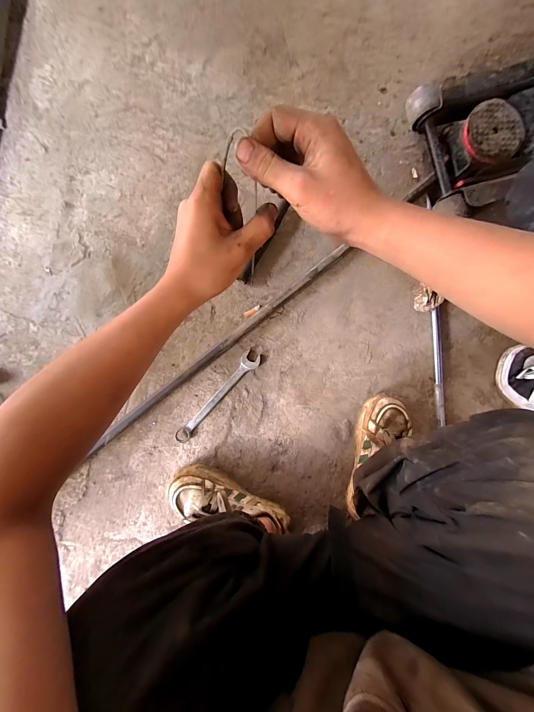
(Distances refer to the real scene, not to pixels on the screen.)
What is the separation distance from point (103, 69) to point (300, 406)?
0.84 m

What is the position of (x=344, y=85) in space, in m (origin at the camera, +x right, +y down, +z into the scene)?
(0.168, -0.584, 0.575)

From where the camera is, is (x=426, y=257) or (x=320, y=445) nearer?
(x=426, y=257)

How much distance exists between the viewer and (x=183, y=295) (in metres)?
0.24

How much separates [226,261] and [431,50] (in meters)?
0.77

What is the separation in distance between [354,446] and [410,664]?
1.284 feet

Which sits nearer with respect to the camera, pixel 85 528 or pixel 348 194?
pixel 348 194

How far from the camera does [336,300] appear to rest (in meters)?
0.58

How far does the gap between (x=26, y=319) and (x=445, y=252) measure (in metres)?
0.75

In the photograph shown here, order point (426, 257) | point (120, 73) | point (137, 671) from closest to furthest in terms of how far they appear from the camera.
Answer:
1. point (137, 671)
2. point (426, 257)
3. point (120, 73)

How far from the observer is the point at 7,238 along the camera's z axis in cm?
56.4

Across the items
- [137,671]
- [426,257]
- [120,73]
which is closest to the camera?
[137,671]

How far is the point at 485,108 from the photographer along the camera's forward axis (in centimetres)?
48.4

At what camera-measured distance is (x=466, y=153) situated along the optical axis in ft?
1.65

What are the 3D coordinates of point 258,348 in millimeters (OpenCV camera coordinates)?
(-19, -17, 573)

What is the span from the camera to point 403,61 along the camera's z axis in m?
0.57

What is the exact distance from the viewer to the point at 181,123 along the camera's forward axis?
0.57 meters

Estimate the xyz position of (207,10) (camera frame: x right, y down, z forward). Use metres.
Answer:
(-0.128, -0.747, 0.576)

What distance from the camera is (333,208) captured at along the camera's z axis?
20.6 centimetres

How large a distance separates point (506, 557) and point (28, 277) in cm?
83.3

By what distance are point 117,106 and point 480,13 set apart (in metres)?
0.81

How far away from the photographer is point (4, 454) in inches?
7.50
